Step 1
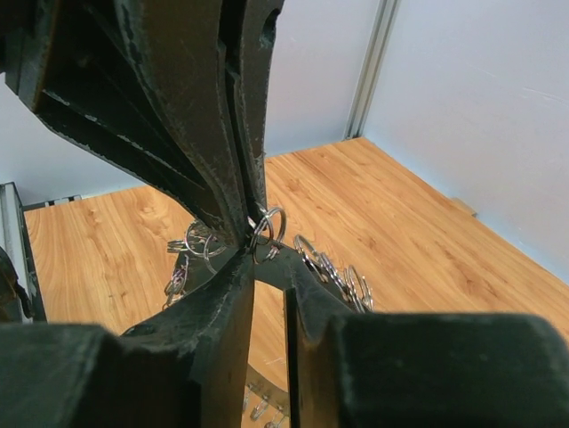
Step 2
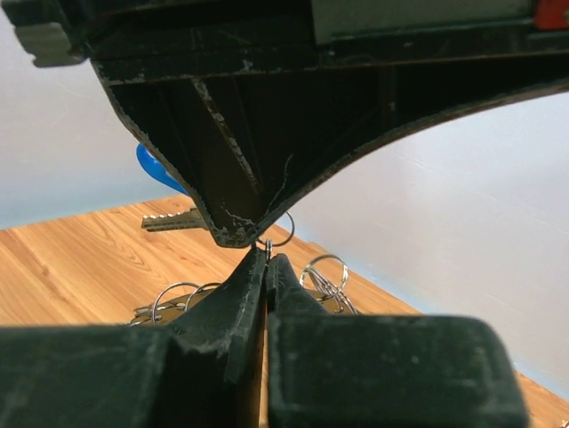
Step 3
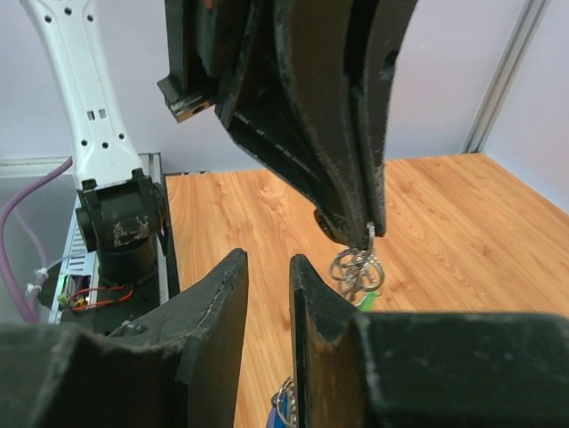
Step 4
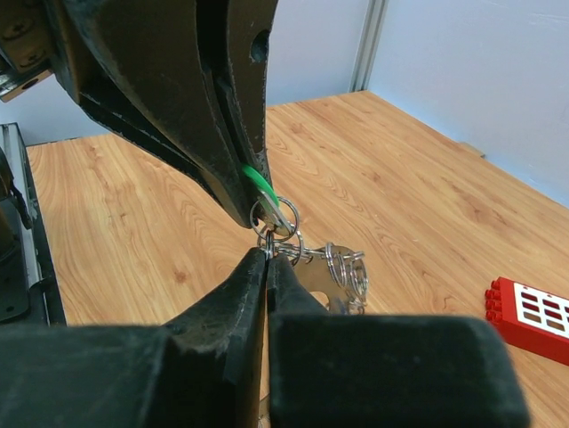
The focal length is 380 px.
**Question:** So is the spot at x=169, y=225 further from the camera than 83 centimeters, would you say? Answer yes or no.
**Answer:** No

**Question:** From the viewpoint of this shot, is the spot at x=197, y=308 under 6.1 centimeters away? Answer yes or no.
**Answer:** No

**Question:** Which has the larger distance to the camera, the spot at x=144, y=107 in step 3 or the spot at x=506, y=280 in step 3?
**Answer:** spot at x=144, y=107 in step 3

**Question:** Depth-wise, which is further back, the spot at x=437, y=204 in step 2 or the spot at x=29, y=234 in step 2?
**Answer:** spot at x=437, y=204 in step 2

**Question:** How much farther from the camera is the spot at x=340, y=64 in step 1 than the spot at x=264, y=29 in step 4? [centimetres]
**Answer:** 72.3

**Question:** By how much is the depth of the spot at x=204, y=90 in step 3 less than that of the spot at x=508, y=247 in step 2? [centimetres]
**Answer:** 46.1

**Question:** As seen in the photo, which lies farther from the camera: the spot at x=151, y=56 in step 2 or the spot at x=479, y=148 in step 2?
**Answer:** spot at x=479, y=148 in step 2

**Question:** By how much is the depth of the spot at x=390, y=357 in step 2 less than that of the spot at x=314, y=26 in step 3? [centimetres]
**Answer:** 5.6

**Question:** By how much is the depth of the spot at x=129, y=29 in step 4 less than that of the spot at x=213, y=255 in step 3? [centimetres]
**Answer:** 46.7

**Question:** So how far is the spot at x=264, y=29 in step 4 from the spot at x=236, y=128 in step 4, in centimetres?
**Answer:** 2.8

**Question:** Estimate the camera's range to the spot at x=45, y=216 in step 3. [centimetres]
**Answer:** 55.0

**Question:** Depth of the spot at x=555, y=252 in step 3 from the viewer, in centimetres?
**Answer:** 60.9

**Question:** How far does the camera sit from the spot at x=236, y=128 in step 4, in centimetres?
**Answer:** 11.3

